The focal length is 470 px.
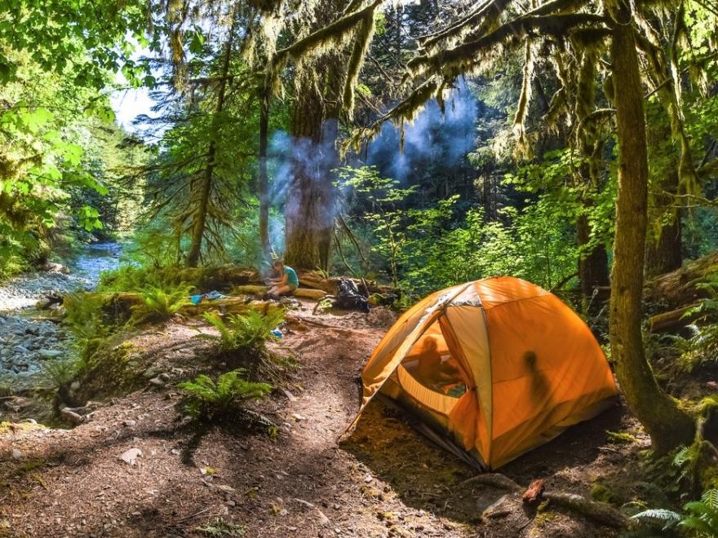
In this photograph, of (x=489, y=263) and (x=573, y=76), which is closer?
(x=573, y=76)

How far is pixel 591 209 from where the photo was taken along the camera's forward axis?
7.01 metres

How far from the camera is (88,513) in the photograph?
3157 millimetres

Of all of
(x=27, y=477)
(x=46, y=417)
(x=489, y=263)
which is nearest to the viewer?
(x=27, y=477)

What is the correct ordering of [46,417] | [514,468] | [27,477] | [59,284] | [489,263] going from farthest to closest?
[59,284]
[489,263]
[46,417]
[514,468]
[27,477]

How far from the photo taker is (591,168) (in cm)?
548

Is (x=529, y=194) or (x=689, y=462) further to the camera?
(x=529, y=194)

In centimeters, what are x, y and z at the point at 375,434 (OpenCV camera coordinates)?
(20, 194, 548)

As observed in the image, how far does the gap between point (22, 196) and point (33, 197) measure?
42 centimetres

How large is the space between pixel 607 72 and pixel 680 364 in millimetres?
3489

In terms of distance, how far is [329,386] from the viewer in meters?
6.49

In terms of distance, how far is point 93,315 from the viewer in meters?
8.13

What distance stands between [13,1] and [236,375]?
5145 mm

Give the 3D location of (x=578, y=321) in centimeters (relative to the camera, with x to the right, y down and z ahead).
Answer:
(270, 65, 565)

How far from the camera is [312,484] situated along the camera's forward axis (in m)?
4.21

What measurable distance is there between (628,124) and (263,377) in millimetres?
4791

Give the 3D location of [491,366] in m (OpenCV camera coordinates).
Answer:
(1.43, 1.05, 4.98)

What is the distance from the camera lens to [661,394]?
389cm

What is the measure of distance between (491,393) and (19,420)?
5920 mm

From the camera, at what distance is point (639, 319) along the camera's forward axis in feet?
12.3

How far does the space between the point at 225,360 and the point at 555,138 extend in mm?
10357

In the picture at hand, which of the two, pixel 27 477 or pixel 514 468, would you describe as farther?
pixel 514 468

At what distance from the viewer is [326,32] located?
4.52 m
